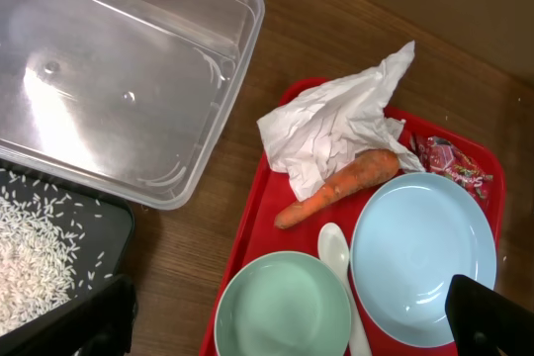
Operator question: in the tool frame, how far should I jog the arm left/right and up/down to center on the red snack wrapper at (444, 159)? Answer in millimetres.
181 mm right and 77 mm down
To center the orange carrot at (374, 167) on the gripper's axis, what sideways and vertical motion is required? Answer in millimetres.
81 mm right and 62 mm down
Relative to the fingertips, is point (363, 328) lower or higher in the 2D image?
lower
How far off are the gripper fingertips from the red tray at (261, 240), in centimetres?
23.1 cm
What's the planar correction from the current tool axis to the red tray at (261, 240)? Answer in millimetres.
32 mm left and 125 mm down
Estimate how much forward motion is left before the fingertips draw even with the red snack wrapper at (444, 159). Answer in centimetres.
28.6 cm
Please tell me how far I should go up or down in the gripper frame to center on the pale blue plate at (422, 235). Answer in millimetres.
150 mm down
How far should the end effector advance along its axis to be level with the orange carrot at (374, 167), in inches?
9.0 in
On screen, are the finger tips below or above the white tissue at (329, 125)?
below
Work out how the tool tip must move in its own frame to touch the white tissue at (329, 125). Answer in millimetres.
37 mm right, 24 mm down and 251 mm forward
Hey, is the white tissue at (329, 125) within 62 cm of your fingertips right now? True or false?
true
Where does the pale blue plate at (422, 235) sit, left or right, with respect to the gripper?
right
